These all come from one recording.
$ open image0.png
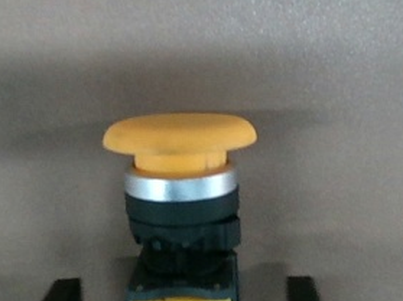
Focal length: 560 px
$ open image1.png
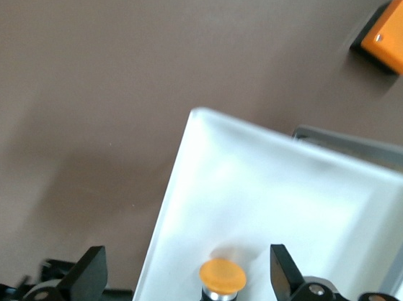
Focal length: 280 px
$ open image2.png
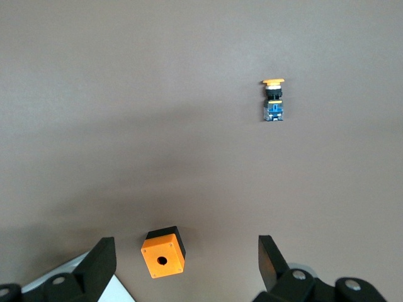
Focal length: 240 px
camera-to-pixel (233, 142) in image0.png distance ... 14.4cm
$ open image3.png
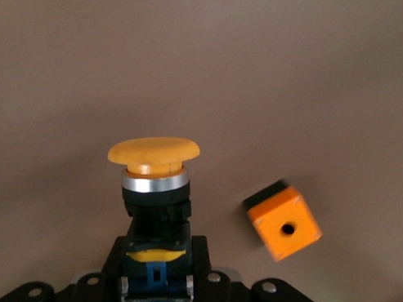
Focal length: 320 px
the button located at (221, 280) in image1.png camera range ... 21.6cm
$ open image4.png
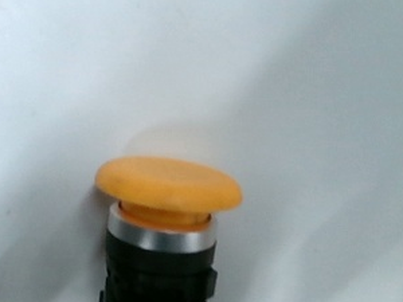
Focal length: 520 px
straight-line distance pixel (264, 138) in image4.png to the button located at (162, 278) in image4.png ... 7.0cm
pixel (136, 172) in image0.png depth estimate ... 14.7cm
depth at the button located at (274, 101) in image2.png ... 45.3cm
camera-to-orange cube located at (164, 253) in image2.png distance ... 51.1cm
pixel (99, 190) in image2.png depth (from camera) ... 54.7cm
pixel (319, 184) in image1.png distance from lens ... 21.8cm
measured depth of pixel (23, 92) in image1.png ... 44.1cm
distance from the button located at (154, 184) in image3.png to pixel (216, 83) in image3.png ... 33.6cm
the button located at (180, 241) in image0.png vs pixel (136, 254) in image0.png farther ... Pixel (136, 254) in image0.png
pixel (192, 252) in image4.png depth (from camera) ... 16.7cm
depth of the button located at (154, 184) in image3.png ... 12.9cm
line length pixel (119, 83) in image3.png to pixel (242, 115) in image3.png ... 18.1cm
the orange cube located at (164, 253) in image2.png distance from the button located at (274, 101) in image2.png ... 38.0cm
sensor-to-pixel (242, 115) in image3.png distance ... 46.3cm
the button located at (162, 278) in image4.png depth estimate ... 16.4cm
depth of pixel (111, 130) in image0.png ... 14.7cm
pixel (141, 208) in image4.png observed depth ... 17.3cm
